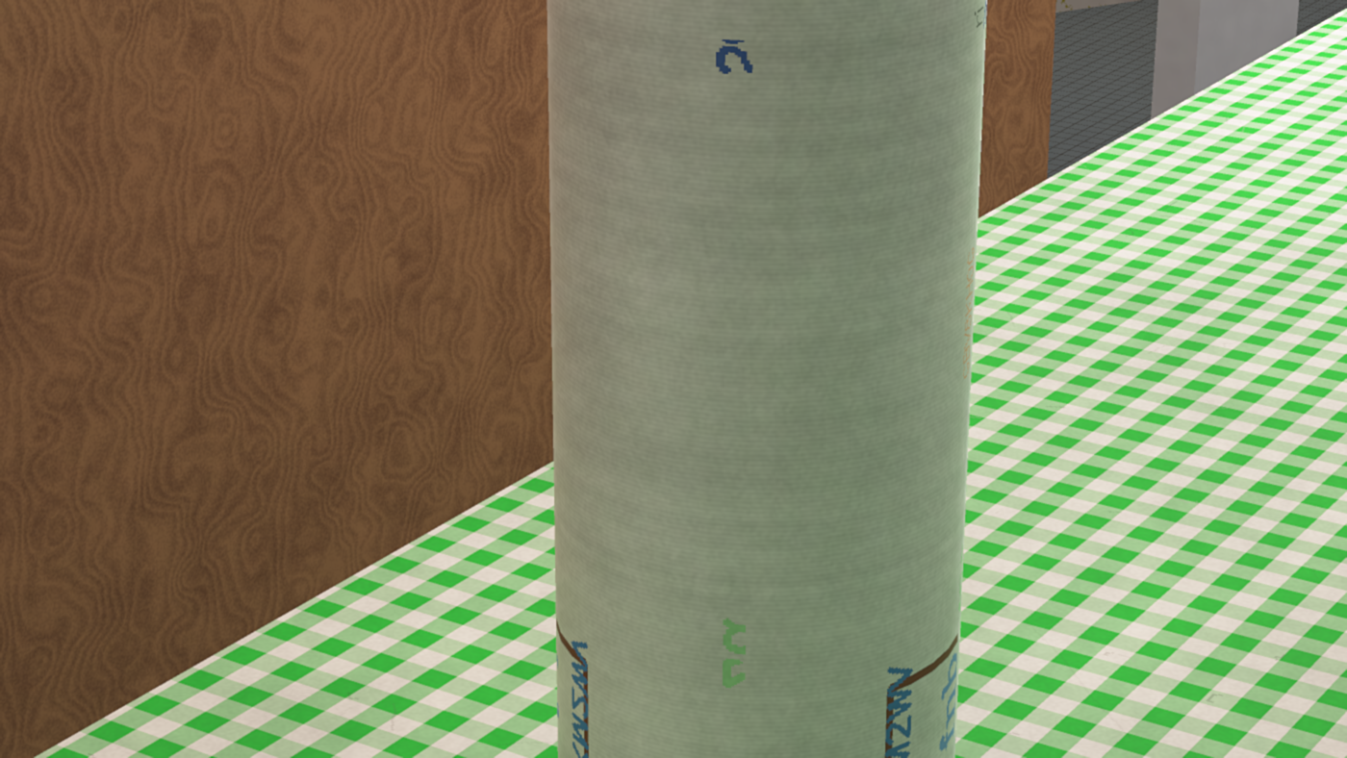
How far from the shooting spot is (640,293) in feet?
1.121

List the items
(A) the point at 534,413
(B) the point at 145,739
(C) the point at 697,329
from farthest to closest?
(A) the point at 534,413
(B) the point at 145,739
(C) the point at 697,329

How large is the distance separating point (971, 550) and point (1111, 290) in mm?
135

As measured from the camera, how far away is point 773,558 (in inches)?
13.75

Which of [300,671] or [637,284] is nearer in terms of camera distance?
[637,284]

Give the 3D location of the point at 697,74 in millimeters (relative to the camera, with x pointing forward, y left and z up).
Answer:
(329, -3, 35)

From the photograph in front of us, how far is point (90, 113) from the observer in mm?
715

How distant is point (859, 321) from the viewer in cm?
34.0

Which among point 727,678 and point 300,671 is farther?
point 300,671

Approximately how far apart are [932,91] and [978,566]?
15.6cm

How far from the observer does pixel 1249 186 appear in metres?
0.669

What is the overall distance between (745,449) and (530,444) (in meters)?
0.573

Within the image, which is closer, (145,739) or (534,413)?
(145,739)

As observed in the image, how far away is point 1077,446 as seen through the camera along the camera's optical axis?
0.524m

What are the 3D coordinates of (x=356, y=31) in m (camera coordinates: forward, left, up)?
(0.798, 0.087, 0.096)

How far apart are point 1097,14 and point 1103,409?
3.871m

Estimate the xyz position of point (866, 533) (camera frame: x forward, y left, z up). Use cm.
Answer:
(35.1, -2.3, -1.9)

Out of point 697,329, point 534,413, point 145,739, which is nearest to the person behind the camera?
point 697,329

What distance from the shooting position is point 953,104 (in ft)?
1.115

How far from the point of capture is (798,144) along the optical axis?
0.330 metres

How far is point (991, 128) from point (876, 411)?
82.0 cm

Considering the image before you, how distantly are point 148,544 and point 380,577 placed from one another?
0.309 metres

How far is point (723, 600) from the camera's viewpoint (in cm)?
35.2
